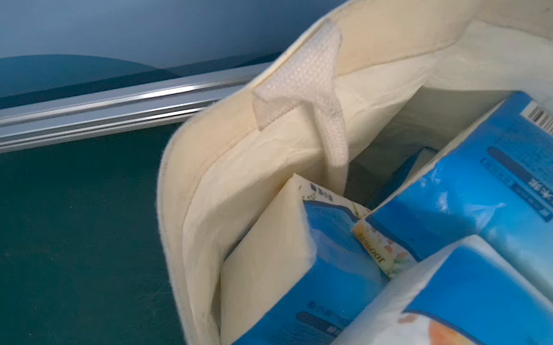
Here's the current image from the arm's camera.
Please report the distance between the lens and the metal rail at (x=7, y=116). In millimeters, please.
Approximately 334 millimeters.
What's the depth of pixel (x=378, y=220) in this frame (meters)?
I'd estimate 0.166 meters.
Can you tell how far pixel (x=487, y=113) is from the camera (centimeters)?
That's 17.3 centimeters.
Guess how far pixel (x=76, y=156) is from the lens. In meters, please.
Approximately 0.380 meters.
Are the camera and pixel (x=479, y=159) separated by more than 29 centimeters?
Nope
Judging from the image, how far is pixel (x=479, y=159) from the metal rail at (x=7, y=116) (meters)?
roughly 0.430 meters
